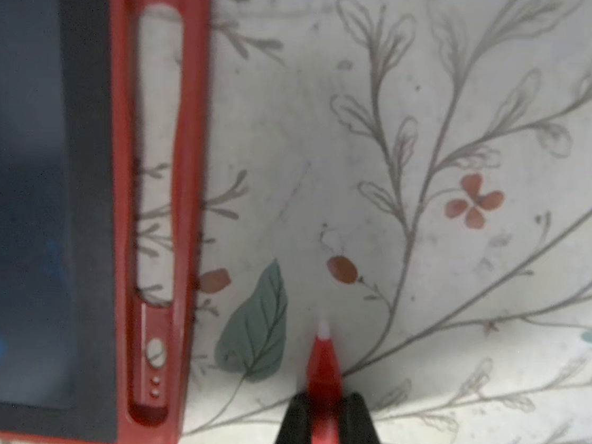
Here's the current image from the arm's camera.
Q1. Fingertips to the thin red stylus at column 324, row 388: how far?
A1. Close to 0.9 cm.

